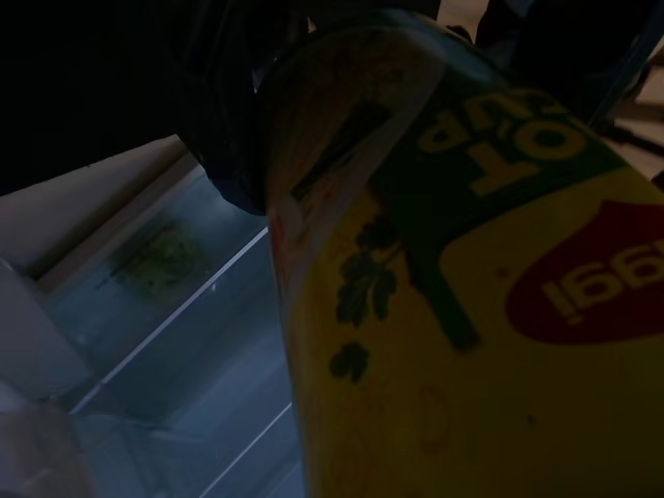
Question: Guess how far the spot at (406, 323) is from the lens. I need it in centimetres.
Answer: ~6.4 cm

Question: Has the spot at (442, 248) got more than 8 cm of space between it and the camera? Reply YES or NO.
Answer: NO

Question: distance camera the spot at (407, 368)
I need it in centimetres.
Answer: ~6.1 cm

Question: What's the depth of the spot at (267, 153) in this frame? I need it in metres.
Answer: ~0.082 m

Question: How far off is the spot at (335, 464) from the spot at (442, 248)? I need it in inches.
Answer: ~1.5 in

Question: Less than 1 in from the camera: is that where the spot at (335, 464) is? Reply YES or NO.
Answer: NO

